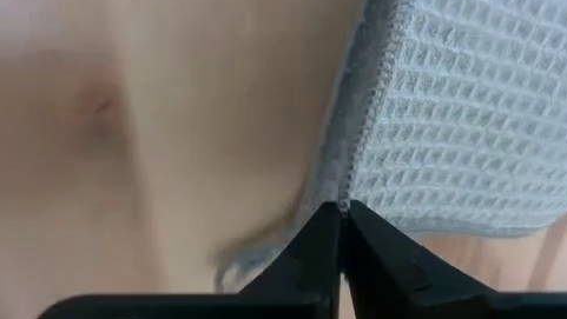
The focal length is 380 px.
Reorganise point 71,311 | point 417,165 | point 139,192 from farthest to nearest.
point 417,165 → point 139,192 → point 71,311

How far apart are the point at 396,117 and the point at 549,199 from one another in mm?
103

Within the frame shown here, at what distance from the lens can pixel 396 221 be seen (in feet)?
0.463

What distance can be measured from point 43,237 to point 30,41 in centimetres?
5.2

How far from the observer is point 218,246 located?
0.127 metres

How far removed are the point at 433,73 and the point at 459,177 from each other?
0.153 ft

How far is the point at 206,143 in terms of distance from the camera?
0.111 metres

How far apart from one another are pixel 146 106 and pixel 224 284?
0.068m

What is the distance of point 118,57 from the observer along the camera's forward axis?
0.310 ft

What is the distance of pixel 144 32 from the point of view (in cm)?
9.4

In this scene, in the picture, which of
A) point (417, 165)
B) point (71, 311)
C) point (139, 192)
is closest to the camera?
point (71, 311)

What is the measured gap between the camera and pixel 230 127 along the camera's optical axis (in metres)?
0.111

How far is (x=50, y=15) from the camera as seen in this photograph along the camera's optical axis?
0.087 meters

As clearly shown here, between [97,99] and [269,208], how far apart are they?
0.198 feet

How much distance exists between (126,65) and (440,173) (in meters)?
0.110

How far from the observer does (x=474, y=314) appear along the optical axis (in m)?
0.038

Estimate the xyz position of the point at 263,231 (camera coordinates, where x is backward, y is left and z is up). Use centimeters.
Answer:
(-13.0, 0.7, -2.4)

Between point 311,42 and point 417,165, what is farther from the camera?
point 417,165

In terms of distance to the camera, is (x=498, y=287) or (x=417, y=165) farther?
(x=498, y=287)

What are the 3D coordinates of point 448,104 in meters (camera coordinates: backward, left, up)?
(-0.127, -0.056, 0.019)

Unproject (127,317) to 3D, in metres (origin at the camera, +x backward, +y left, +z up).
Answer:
(-0.037, 0.015, -0.015)

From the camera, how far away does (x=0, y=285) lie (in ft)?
0.357

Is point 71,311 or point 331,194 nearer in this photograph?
point 71,311
